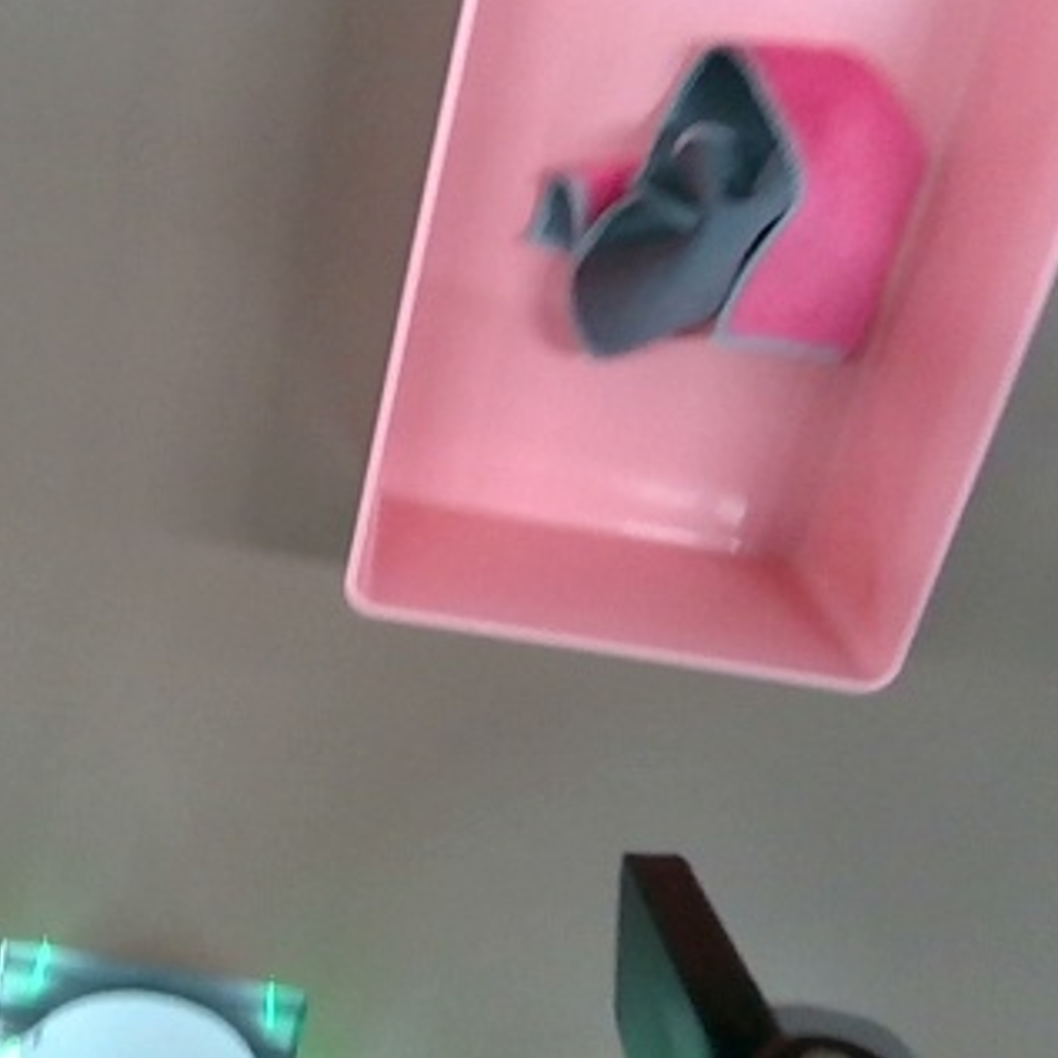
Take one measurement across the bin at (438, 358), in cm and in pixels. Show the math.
Real span: about 25.3 cm
Edge pixels: (426, 187), (1038, 314)
Apparent span = sqrt((1038 - 426)^2 + (314 - 187)^2) = 625 px
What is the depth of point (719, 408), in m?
0.62
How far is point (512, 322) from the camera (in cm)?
60.0
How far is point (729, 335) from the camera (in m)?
0.57
